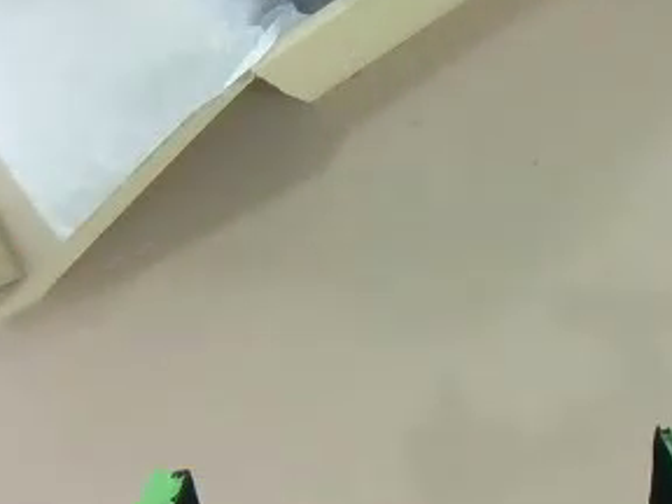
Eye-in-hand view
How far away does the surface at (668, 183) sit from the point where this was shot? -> Around 38.7 centimetres.
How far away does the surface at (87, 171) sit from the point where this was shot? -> Around 35.1 centimetres.
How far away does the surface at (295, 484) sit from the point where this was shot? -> Around 42.9 centimetres.
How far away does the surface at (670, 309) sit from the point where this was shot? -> Around 39.2 centimetres.
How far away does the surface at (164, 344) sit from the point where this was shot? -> Around 43.2 centimetres.
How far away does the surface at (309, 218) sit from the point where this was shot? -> Around 41.5 centimetres.
